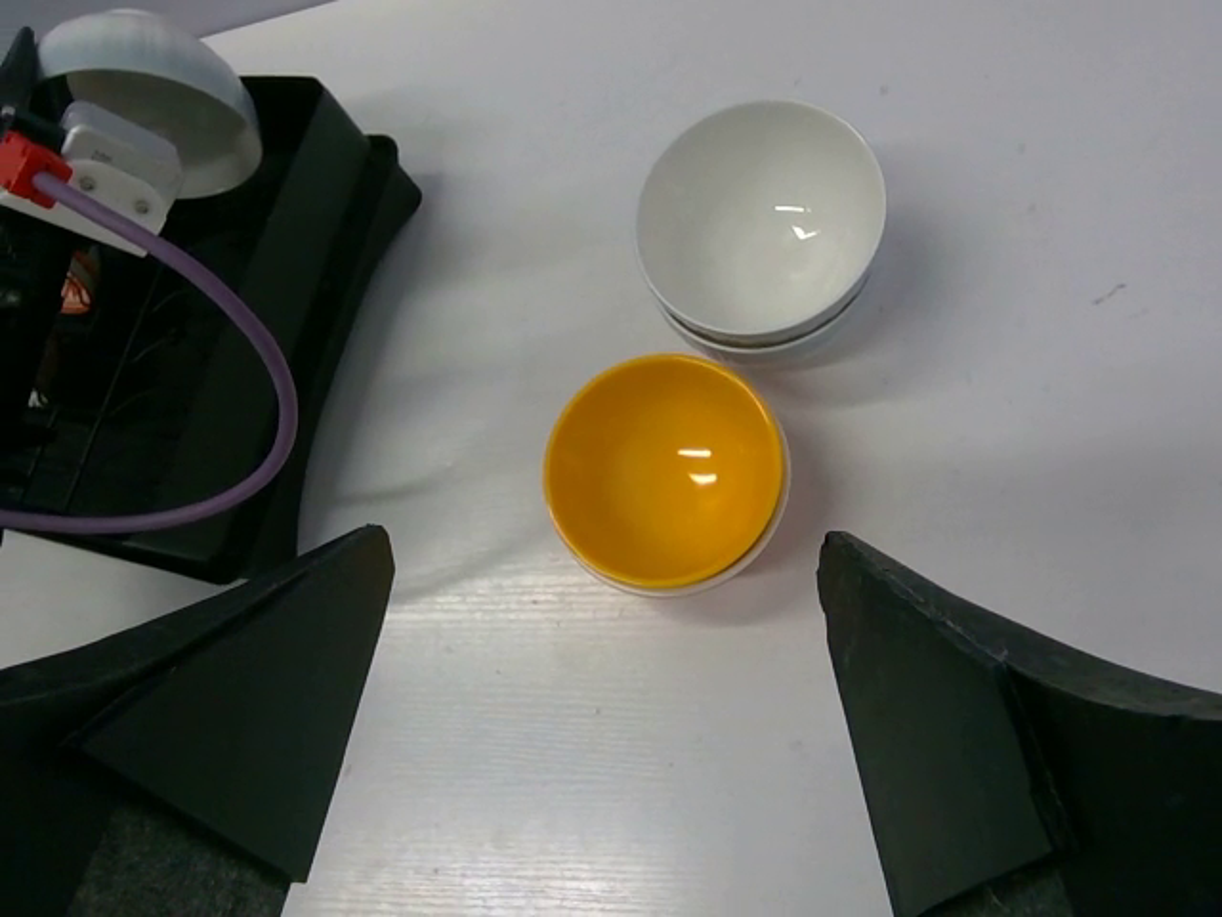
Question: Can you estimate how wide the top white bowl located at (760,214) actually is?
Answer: That'd be about 11.2 centimeters.

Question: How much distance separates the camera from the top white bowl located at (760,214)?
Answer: 36.7 centimeters, roughly.

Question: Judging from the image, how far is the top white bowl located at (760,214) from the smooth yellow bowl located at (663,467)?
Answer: Somewhere around 13.3 centimeters.

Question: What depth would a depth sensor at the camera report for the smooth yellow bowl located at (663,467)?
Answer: Maybe 38.3 centimeters.

